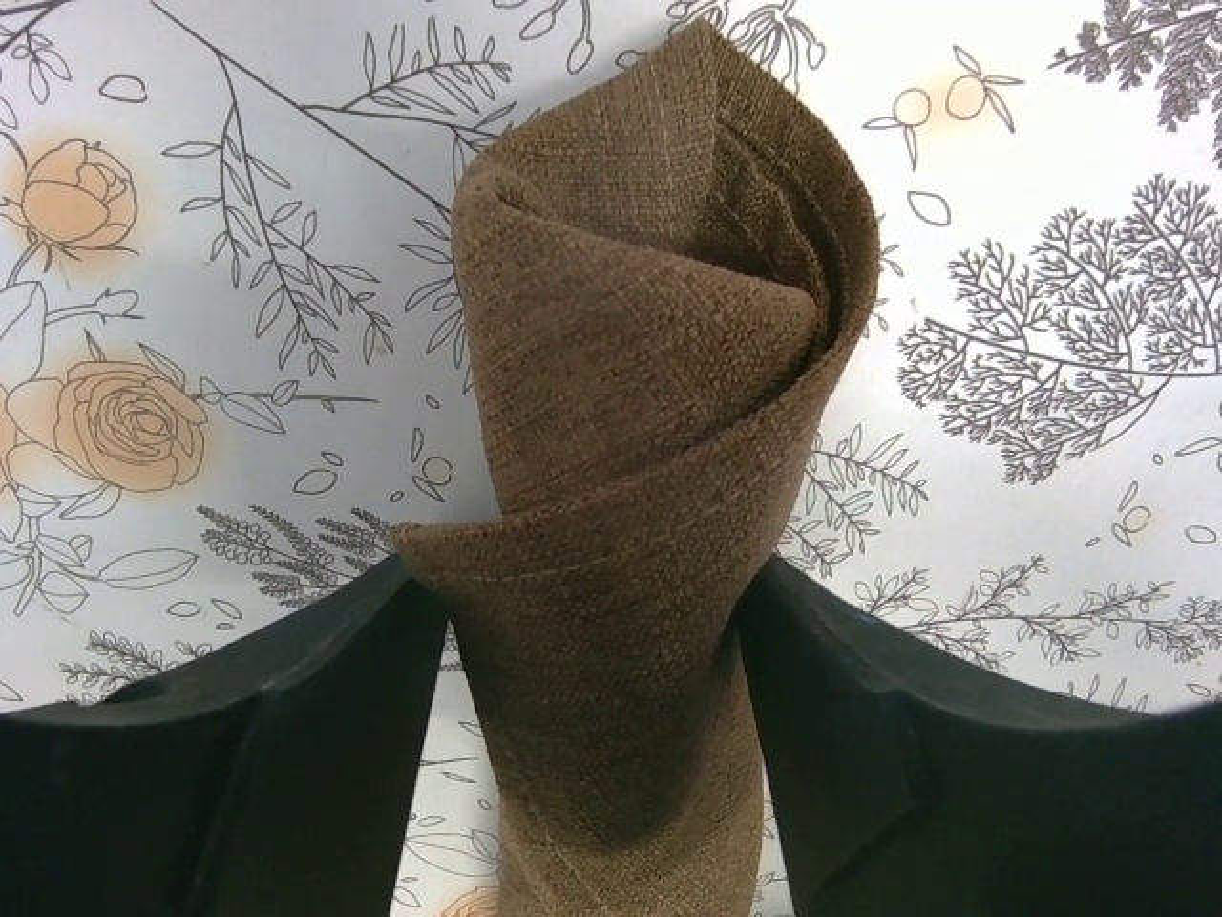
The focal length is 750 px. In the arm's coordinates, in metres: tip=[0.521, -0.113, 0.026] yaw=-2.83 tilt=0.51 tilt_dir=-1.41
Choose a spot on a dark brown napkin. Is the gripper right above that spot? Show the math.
Dark brown napkin: pixel (608, 209)
Spot straight below the gripper: (589, 556)
Offset right in the picture ≈ 0.001 m
Offset up in the picture ≈ 0.067 m
Picture right, in the arm's axes = (cos(yaw), sin(yaw)) = (cos(-2.83), sin(-2.83)) = (-0.952, -0.307)
Picture up, in the arm's axes = (-sin(yaw), cos(yaw)) = (0.307, -0.952)
Move = offset right * picture right + offset up * picture up = 0.001 * (-0.952, -0.307) + 0.067 * (0.307, -0.952) = (0.020, -0.064) m
Goal = tip + move = (0.521, -0.113) + (0.020, -0.064) = (0.541, -0.177) m
Length of the move = sqrt(0.020^2 + (-0.064)^2) = 0.067 m
Lined up (within 0.02 m)? 0.067 >= 0.02, so no
